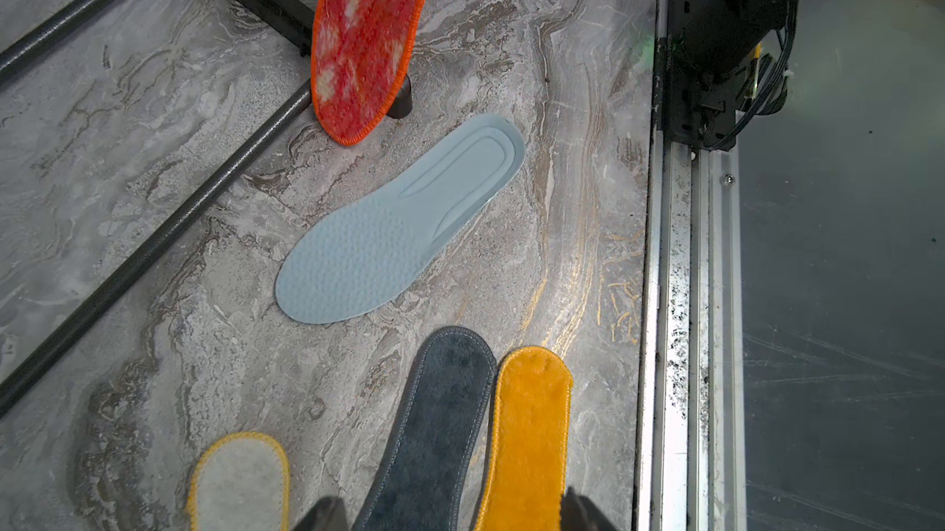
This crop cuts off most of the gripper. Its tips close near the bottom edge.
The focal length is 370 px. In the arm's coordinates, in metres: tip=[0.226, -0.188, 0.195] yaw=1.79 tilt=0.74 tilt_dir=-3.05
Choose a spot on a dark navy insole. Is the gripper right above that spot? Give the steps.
Dark navy insole: at (422, 482)
Going straight down, the gripper lands at: (430, 451)
Gap right in the picture ≈ -0.006 m
Gap up in the picture ≈ -0.019 m
Picture right, in the arm's axes = (cos(yaw), sin(yaw)) = (cos(1.79), sin(1.79)) = (-0.217, 0.976)
Picture up, in the arm's axes = (-sin(yaw), cos(yaw)) = (-0.976, -0.217)
Move = gap right × picture right + gap up × picture up = -0.006 × (-0.217, 0.976) + (-0.019) × (-0.976, -0.217) = (0.020, -0.002) m
Goal = tip + move = (0.226, -0.188) + (0.020, -0.002) = (0.246, -0.190) m
Length of the move = √(0.020² + (-0.002)²) = 0.02010 m
Lined up (within 0.02 m)? 0.02010 ≥ 0.02, so no
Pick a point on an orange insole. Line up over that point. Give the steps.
Orange insole: at (521, 482)
Going straight down, the gripper lands at: (430, 451)
Gap right in the picture ≈ 0.067 m
Gap up in the picture ≈ -0.021 m
Picture right, in the arm's axes = (cos(yaw), sin(yaw)) = (cos(1.79), sin(1.79)) = (-0.217, 0.976)
Picture up, in the arm's axes = (-sin(yaw), cos(yaw)) = (-0.976, -0.217)
Move = gap right × picture right + gap up × picture up = 0.067 × (-0.217, 0.976) + (-0.021) × (-0.976, -0.217) = (0.006, 0.070) m
Goal = tip + move = (0.226, -0.188) + (0.006, 0.070) = (0.232, -0.118) m
Length of the move = √(0.006² + 0.070²) = 0.070 m
Lined up already (within 0.02 m)? 0.070 ≥ 0.02, so no
